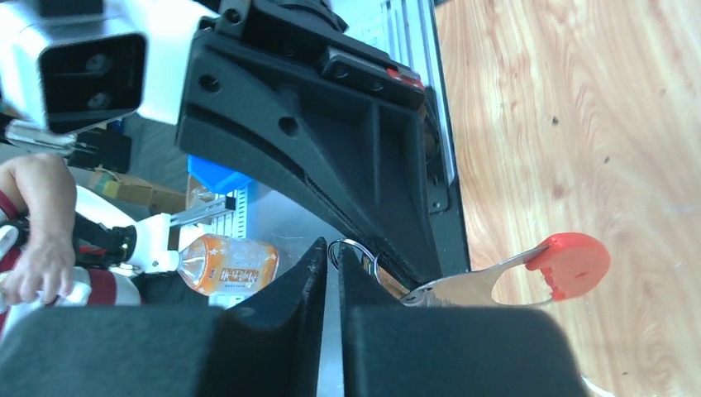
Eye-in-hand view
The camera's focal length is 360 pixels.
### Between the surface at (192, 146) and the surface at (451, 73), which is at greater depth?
The surface at (451, 73)

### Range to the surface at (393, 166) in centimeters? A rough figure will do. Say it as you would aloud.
Fifteen centimetres

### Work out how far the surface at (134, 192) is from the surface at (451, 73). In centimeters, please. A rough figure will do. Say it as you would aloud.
Two hundred thirty-two centimetres

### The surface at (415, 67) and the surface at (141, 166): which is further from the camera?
The surface at (141, 166)

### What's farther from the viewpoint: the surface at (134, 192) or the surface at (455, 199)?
The surface at (134, 192)

